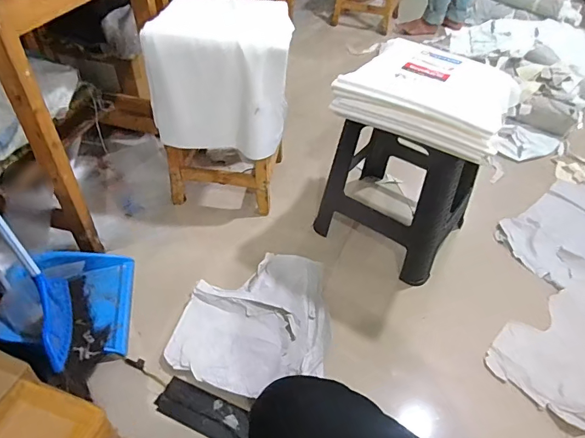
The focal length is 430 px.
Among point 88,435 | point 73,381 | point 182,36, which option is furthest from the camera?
point 182,36

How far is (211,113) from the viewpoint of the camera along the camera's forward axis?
110.2 cm

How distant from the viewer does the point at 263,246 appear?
48.75 inches

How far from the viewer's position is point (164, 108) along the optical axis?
110.2cm

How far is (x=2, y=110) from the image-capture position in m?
0.996

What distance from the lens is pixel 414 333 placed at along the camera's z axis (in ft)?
3.444

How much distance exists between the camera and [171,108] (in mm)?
1099

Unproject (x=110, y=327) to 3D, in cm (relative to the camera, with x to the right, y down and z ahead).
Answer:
(-42.8, 25.6, 100.1)

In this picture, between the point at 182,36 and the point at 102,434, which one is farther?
the point at 182,36

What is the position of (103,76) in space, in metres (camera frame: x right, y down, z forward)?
(-0.624, -0.471, 1.402)

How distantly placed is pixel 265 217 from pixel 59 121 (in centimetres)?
61.9

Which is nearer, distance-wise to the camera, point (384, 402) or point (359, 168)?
point (384, 402)

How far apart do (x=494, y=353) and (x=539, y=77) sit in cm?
119.1

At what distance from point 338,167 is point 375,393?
55.6cm

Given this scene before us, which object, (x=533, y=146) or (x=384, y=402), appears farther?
(x=533, y=146)

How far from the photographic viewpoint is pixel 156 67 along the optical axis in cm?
102.3

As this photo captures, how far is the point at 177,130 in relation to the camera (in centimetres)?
114.7

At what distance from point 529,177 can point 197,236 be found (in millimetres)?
1171

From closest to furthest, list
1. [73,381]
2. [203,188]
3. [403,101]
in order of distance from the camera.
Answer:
[73,381], [403,101], [203,188]

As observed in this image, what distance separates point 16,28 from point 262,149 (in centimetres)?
58.5

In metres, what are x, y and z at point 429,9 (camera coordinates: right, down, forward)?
(0.708, -1.087, 2.199)

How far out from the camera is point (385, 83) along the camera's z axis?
0.939 metres

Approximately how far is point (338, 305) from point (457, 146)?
48.4 centimetres
